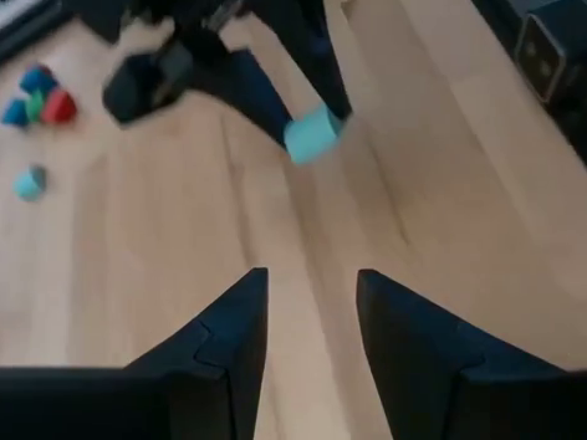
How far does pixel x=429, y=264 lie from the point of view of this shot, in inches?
Estimated at 10.3 inches.

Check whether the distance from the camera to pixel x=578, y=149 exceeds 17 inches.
No

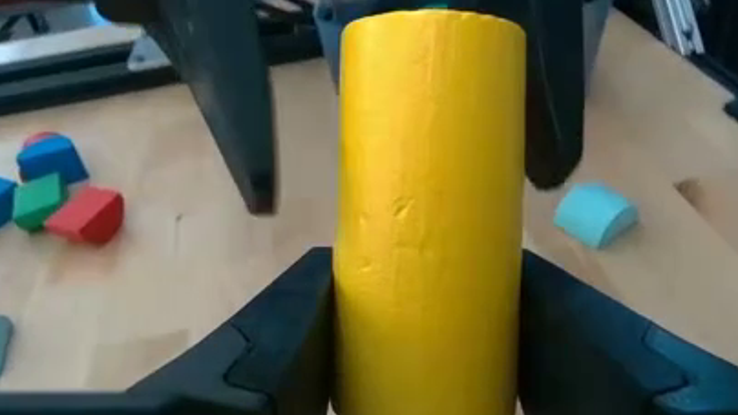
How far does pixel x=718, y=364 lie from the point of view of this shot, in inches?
Estimated at 2.6 inches.

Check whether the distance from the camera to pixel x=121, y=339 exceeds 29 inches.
No

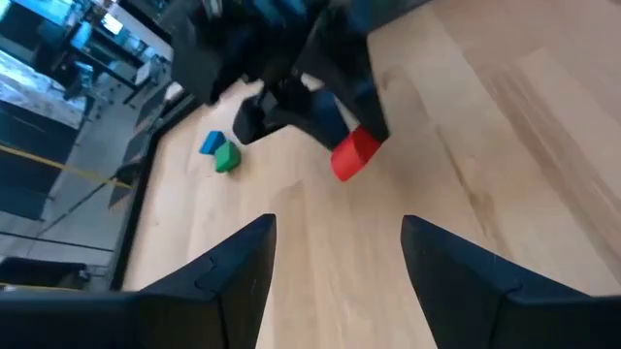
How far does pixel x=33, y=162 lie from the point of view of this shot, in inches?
Estimated at 148.4 inches.

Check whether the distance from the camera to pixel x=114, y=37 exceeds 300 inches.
No

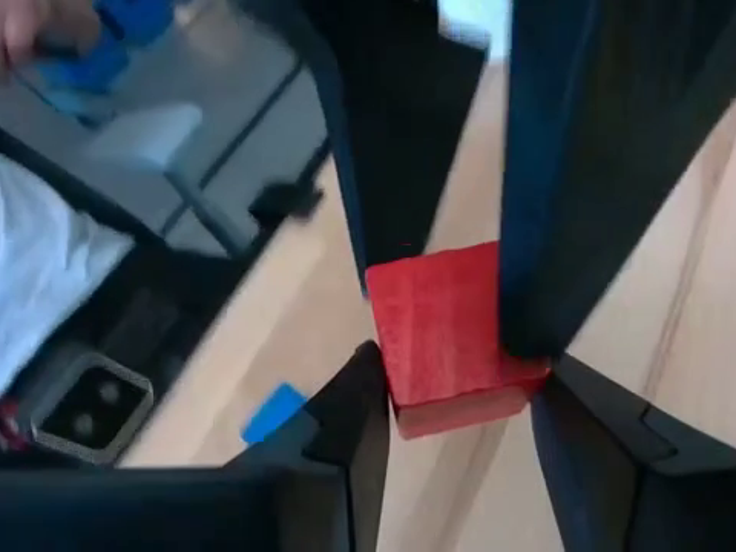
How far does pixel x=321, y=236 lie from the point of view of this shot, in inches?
Estimated at 11.8 inches.

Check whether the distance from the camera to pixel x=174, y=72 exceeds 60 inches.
Yes

